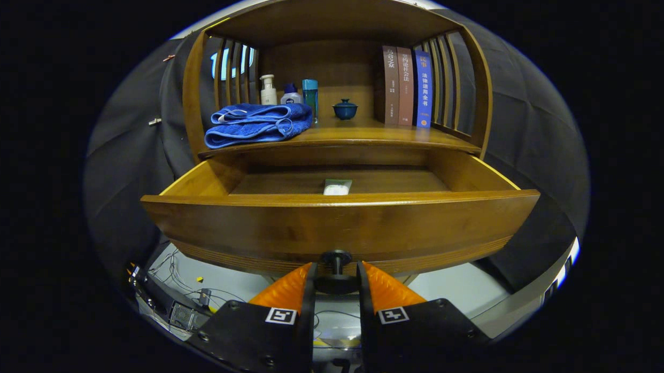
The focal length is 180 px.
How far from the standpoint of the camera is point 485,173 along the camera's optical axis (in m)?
0.203

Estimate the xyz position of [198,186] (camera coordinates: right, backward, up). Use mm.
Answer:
(-236, -243, 3)

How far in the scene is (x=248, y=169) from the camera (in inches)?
16.74

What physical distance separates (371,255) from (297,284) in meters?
0.073

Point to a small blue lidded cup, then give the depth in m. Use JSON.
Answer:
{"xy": [345, 109], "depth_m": 0.425}

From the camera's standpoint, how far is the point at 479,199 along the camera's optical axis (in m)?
0.112

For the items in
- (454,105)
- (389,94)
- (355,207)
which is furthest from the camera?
(389,94)

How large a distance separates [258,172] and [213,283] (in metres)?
1.002

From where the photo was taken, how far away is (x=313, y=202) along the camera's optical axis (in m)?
0.122

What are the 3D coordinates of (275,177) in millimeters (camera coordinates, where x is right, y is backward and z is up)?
(-132, -394, 26)

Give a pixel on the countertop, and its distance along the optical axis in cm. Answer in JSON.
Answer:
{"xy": [367, 135], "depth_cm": 27.3}

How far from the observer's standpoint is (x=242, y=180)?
39.1 centimetres

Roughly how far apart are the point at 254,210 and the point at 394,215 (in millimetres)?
106

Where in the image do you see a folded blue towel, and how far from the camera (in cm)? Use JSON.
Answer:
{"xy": [257, 125], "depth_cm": 24.9}

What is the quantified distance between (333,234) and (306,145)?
0.170 meters

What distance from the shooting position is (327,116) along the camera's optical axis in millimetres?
546

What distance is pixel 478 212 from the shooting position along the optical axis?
0.117m

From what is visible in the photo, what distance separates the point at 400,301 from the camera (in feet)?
0.237

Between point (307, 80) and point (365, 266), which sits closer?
point (365, 266)

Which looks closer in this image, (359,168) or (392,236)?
(392,236)
